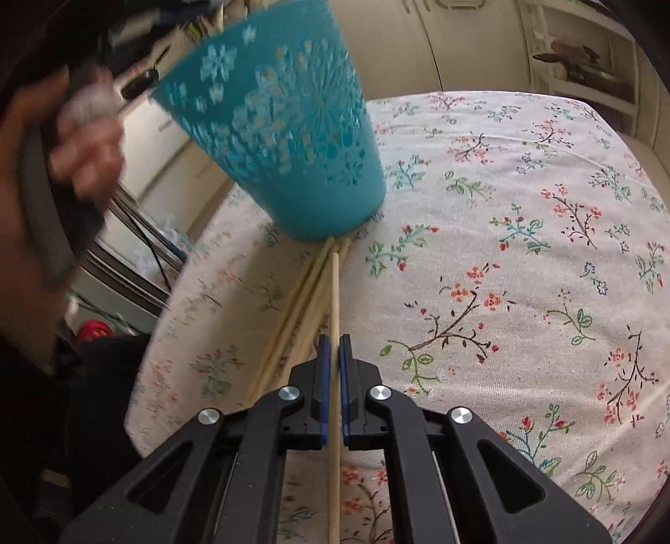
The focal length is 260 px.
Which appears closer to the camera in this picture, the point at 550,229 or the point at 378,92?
the point at 550,229

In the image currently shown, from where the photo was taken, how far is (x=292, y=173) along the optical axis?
137 millimetres

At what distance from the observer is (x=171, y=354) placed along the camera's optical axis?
19.8cm

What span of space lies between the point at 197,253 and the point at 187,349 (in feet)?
0.392

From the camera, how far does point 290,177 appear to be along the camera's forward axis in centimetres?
14.0

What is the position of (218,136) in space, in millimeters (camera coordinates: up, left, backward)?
(78, 62, -111)

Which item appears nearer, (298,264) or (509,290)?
(509,290)

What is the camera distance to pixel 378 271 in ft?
0.532

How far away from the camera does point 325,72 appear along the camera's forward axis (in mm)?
98

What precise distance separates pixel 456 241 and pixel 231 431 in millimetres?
156

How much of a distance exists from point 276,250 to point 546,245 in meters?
0.203

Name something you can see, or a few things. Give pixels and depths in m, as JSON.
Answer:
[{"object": "floral tablecloth", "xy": [524, 234], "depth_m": 0.129}]

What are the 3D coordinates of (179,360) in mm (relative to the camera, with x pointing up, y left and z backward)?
(-69, 137, -190)

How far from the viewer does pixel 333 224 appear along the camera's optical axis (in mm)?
181

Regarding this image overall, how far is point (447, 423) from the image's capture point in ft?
0.211

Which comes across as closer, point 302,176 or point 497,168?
point 302,176

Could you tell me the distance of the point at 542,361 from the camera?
93 mm

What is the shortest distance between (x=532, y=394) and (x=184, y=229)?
1.367 meters
